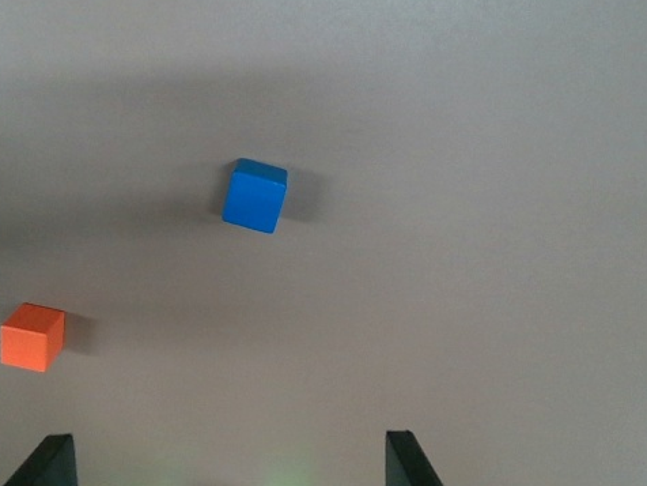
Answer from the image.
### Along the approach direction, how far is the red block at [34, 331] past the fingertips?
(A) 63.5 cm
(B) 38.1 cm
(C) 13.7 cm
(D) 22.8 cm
B

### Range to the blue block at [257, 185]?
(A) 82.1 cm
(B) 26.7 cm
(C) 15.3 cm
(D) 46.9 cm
D

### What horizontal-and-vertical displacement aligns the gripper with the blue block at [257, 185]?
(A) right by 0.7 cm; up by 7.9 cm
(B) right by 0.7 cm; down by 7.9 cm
A

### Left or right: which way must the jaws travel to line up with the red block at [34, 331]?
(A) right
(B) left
B

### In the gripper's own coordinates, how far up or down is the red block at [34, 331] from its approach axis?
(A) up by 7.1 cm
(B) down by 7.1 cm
B

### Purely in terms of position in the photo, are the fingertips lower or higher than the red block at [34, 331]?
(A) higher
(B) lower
B

